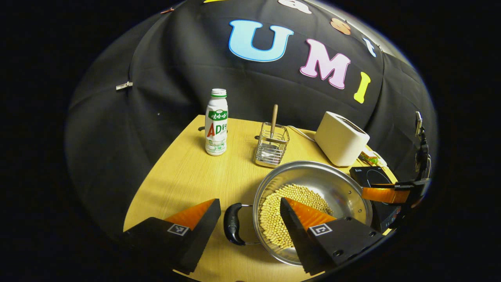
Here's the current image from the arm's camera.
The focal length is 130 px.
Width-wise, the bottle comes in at 55 millimeters.
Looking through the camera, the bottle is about 279 millimeters away.
